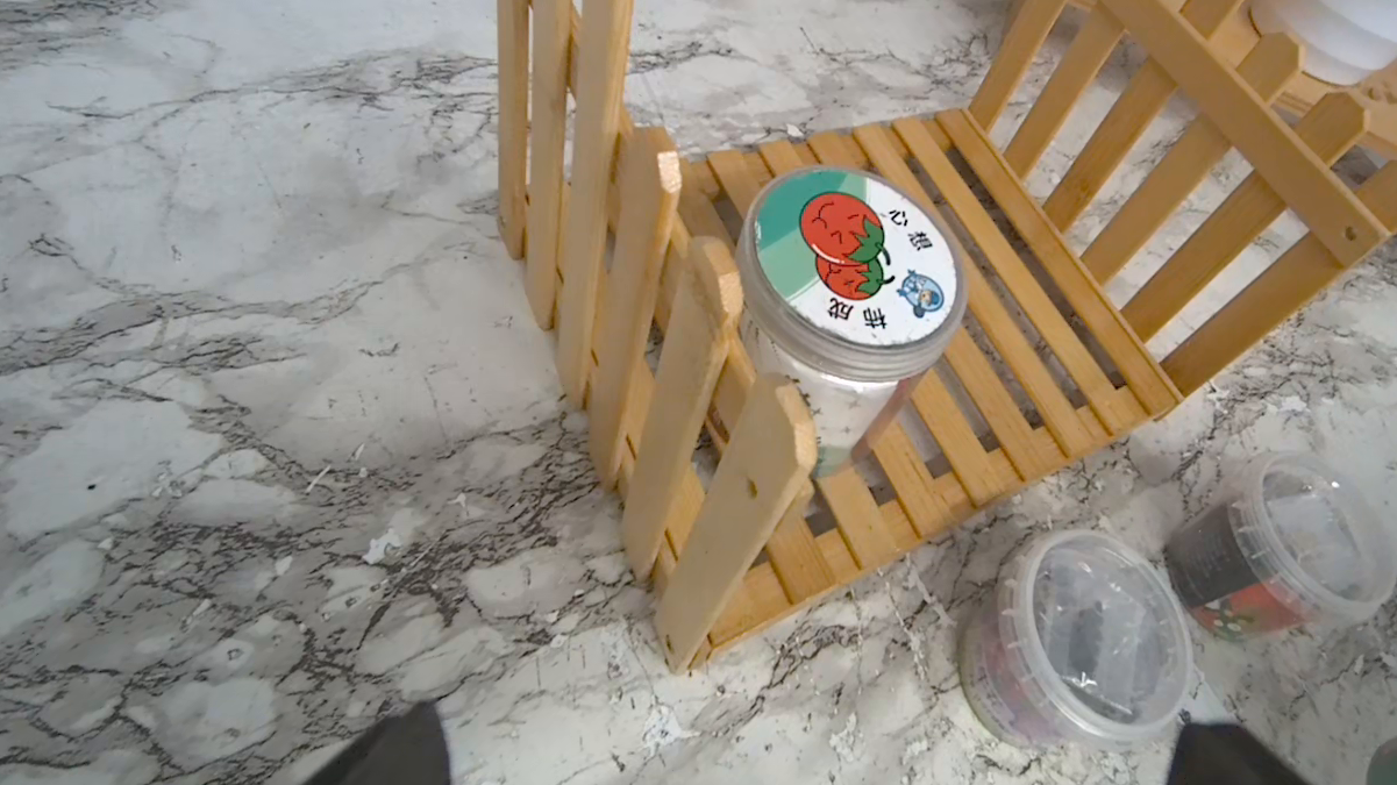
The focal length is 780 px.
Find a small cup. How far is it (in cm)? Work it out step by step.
Pixel: (1278, 558)
Opposite edges: (1213, 632), (1355, 491)
Apparent size = sqrt((1355 - 1213)**2 + (632 - 491)**2) = 200 px
Physical size ~ 8.5 cm
Depth = focal length * physical size / apparent size = 780 * 8.5 / 200 = 33.1 cm
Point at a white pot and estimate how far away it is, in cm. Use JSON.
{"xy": [1365, 6], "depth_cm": 48.1}
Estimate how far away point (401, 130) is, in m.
0.380
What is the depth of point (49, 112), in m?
0.331
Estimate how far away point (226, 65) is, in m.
0.370
